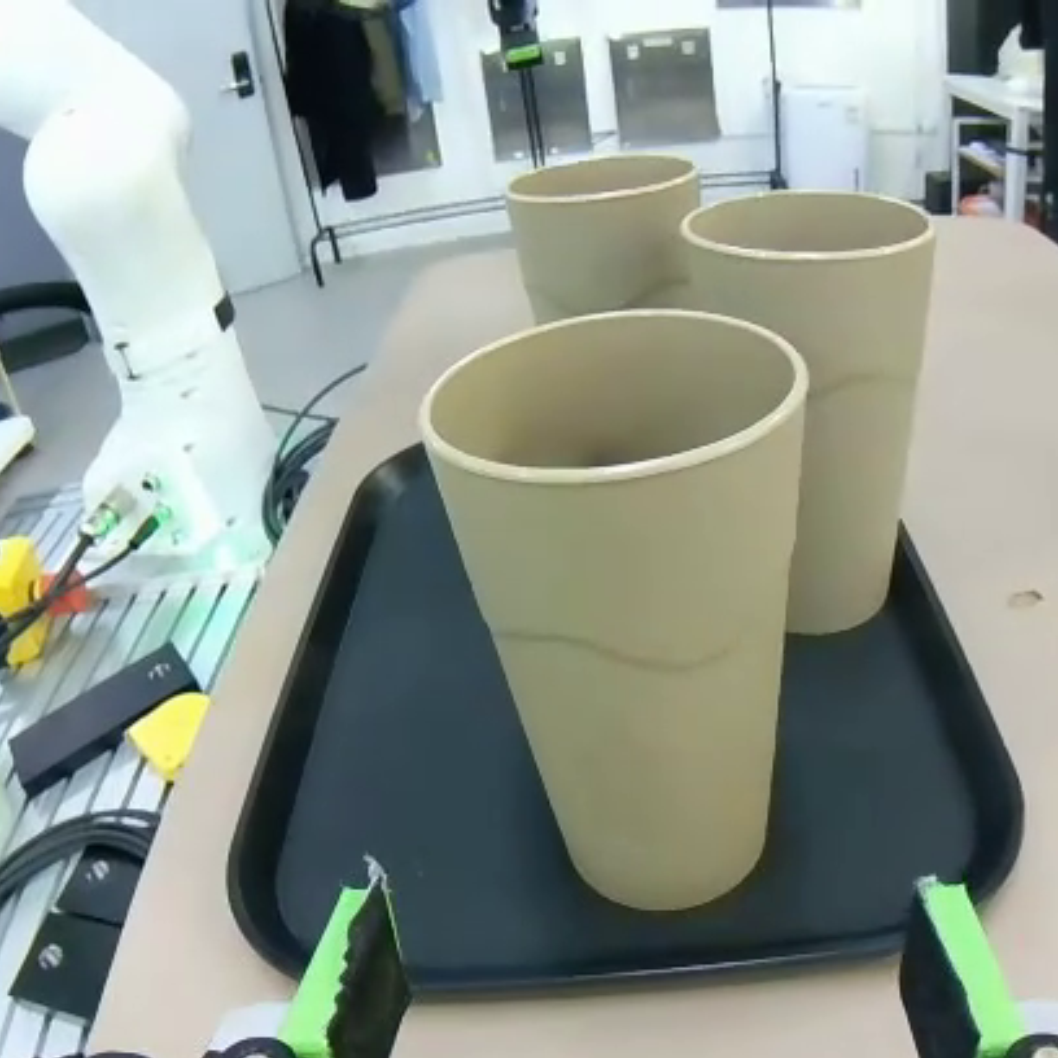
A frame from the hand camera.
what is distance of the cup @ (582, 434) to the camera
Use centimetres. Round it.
Approximately 25 cm.
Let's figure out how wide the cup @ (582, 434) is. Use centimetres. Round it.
7 cm, roughly.
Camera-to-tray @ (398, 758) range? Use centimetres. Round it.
The tray @ (398, 758) sits about 34 cm away.
